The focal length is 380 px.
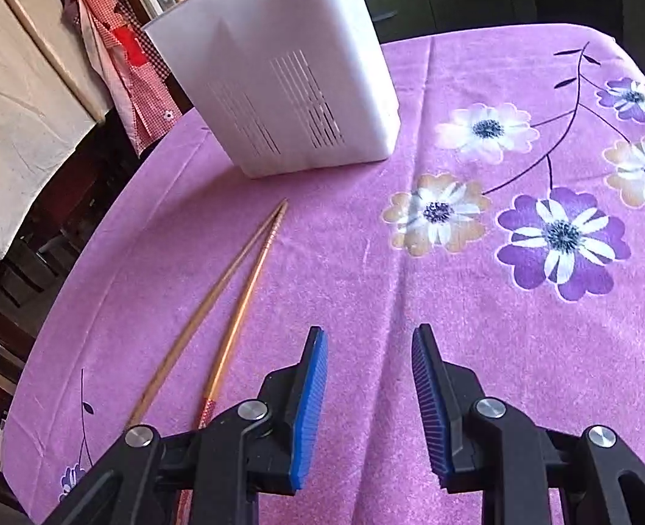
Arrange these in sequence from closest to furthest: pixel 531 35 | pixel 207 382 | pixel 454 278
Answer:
pixel 454 278 → pixel 207 382 → pixel 531 35

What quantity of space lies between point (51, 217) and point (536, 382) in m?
1.873

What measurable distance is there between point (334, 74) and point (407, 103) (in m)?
0.112

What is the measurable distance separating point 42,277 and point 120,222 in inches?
110.25

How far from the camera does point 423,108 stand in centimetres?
28.0

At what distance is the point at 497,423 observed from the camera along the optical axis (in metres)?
0.070

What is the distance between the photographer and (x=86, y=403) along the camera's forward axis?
23.6 centimetres

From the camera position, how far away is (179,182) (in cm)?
37.8

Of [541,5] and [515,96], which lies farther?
[541,5]

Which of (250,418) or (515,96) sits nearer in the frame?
(250,418)

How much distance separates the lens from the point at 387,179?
0.796 ft

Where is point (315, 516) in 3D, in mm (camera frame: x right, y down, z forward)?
(-6, 109, 135)

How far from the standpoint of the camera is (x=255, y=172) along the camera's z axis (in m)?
0.304

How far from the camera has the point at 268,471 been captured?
67 millimetres

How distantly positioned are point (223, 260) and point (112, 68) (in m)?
1.206

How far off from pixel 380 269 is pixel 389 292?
0.017 metres

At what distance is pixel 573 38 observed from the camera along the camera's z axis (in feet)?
0.891

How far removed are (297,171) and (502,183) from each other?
6.18 inches

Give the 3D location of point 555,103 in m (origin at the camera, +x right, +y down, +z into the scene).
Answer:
(0.172, -0.120, 0.223)

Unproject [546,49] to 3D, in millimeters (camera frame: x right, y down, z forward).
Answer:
(212, -207, 273)

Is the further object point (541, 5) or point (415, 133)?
point (541, 5)

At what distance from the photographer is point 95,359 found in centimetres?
26.2

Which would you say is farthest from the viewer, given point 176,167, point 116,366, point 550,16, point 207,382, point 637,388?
point 550,16
